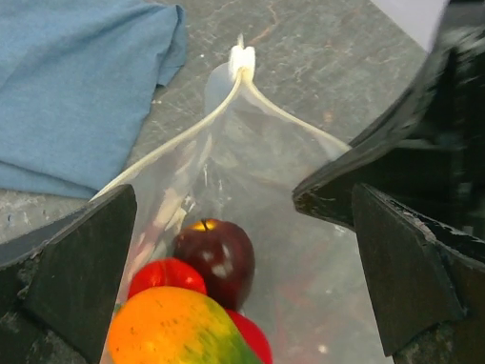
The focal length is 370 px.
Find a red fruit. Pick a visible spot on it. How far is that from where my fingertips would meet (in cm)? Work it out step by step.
Where the fingertips would meet: pixel (241, 192), depth ~ 14.9 cm
Red fruit: pixel (164, 273), depth ~ 26.7 cm
Ahead = object depth - fingertip depth = 26.7 - 14.9 = 11.8 cm
Right of the fingertips ~ -5.8 cm
Down from the fingertips ~ 7.4 cm
Distance = sqrt(ahead**2 + right**2 + down**2) = sqrt(11.8**2 + (-5.8)**2 + 7.4**2) = 15.1 cm
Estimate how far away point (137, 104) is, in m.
0.45
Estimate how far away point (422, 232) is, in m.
0.09
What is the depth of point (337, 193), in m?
0.17
